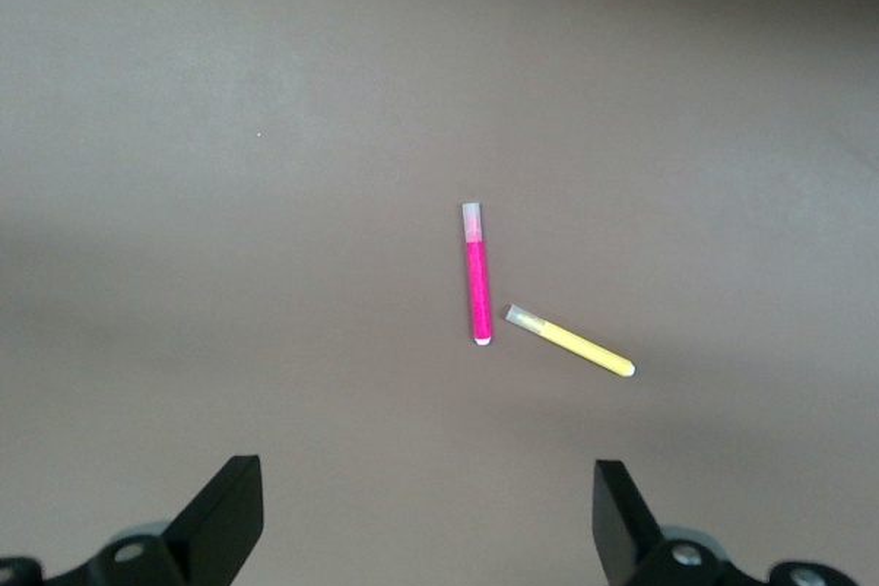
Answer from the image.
The correct sideways move for the gripper to line up with the yellow pen at [517, 316] is to the right.
Best lateral move for the gripper to line up with the magenta-pink pen at [482, 320]: right.
